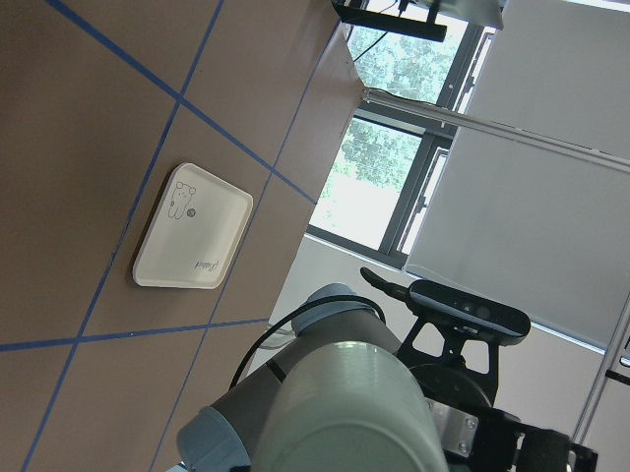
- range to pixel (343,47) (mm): 1175
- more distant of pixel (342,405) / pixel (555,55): pixel (555,55)
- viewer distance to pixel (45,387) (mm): 664
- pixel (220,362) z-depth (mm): 1214
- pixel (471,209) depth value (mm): 2462
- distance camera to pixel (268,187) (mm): 1085
